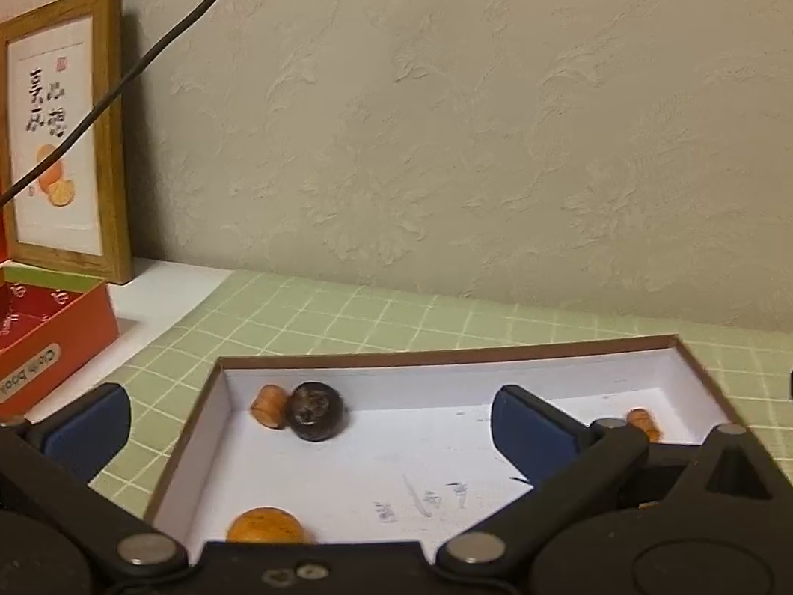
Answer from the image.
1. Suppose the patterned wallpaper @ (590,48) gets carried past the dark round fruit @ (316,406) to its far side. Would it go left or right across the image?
left
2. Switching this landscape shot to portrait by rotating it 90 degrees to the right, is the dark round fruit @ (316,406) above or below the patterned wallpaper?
above
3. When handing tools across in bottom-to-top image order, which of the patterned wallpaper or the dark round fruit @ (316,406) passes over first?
the dark round fruit
